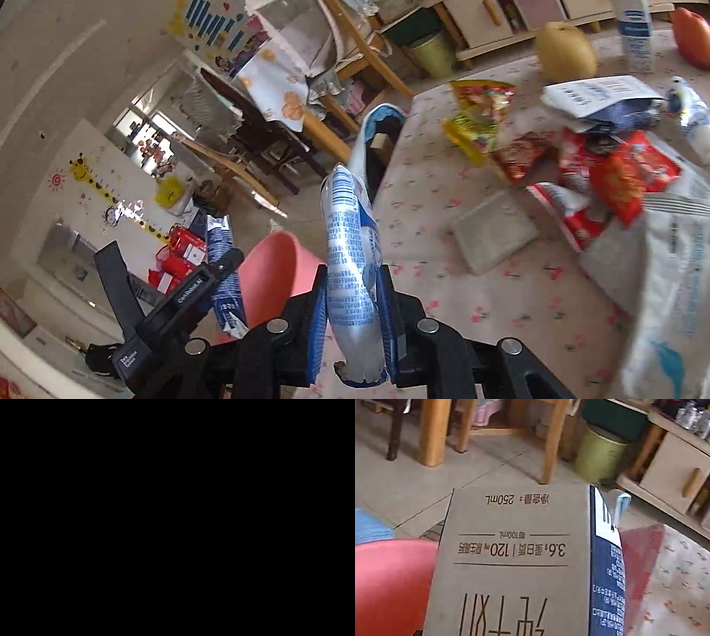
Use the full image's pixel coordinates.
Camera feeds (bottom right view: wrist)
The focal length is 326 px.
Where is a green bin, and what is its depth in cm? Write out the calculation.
Location: (601, 451)
Edges: (577, 450), (617, 466)
Size in the image = √((617 − 577)² + (466 − 450)²) = 43 px
True size ≈ 19.9 cm
Distance = focal length × true size ÷ size in the image = 326 × 19.9 ÷ 43 = 150.9 cm
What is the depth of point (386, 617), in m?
0.246
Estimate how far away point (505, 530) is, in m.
0.114
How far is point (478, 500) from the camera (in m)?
0.122
